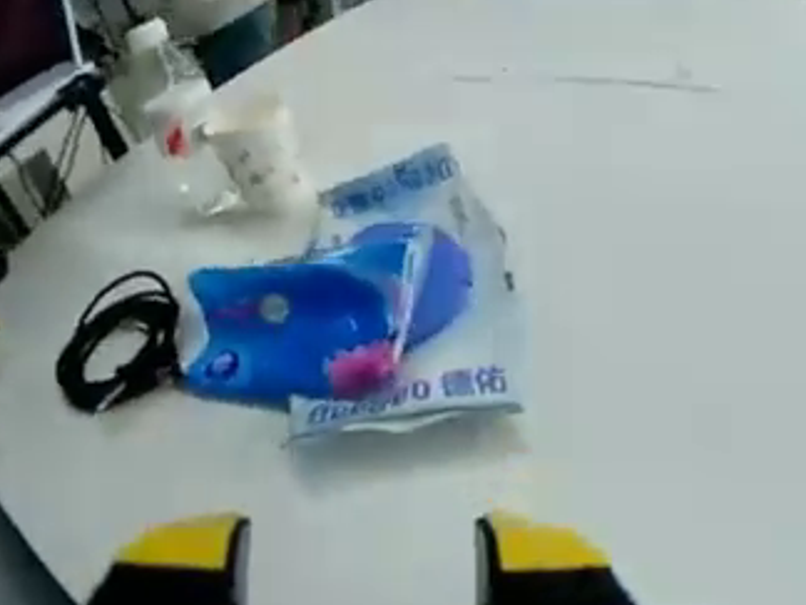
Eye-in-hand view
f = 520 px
Would the paper cup at pixel (252, 140) go between two walls 1.1 in apart?
a: Yes b: No
Answer: b: No
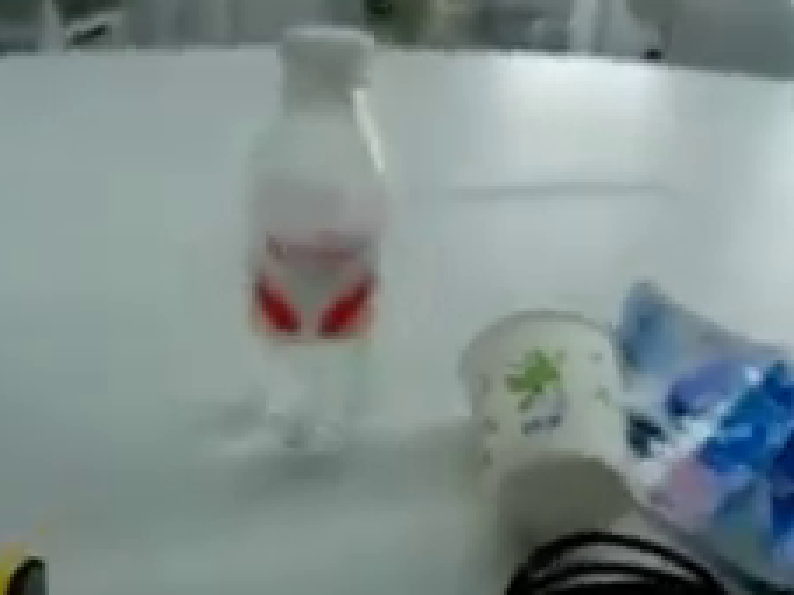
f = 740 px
Would the white paper cup at pixel (536, 369) go between two walls 1 in apart?
a: Yes b: No
Answer: b: No
